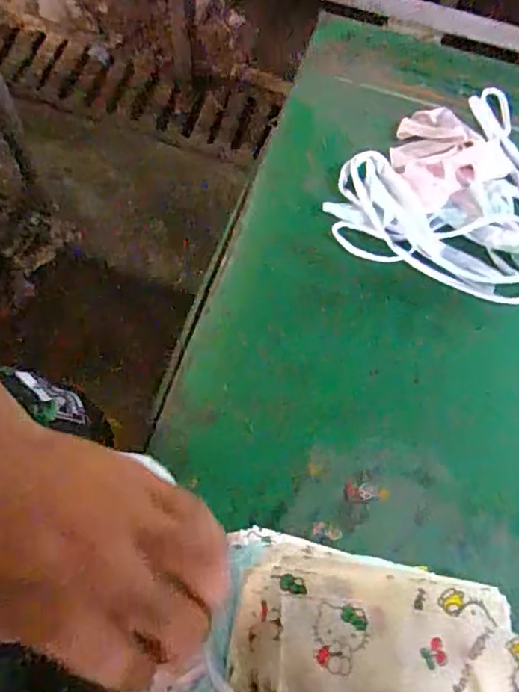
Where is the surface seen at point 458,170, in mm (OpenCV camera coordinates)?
(245, -217, 721)

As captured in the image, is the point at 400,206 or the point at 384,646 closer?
the point at 384,646

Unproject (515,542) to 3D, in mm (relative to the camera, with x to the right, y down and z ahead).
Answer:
(255, 194, 605)

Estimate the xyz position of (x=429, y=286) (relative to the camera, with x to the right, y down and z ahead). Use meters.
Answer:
(0.199, -0.070, 0.692)

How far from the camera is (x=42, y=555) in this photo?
244 mm

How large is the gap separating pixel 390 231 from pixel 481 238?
10.6cm

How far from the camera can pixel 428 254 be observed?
2.289 feet

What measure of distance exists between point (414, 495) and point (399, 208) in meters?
0.330

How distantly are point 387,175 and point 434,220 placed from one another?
7.9 cm

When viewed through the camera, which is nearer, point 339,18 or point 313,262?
point 313,262

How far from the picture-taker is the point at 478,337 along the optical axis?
670 millimetres

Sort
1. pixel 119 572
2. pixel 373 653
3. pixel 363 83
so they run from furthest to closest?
1. pixel 363 83
2. pixel 373 653
3. pixel 119 572

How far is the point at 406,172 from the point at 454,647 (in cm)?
56.0

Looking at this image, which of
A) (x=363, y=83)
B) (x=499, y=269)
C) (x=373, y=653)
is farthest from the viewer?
(x=363, y=83)

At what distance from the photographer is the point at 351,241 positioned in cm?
70.8

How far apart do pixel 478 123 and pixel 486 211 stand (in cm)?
13.5

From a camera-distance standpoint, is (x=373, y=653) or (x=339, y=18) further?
(x=339, y=18)

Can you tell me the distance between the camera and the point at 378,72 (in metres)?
0.781

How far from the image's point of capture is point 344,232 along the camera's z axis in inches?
27.89

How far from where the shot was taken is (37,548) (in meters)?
0.244

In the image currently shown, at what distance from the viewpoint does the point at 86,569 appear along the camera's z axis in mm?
244

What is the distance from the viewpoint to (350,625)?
0.917 feet

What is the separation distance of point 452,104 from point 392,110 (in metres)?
0.082
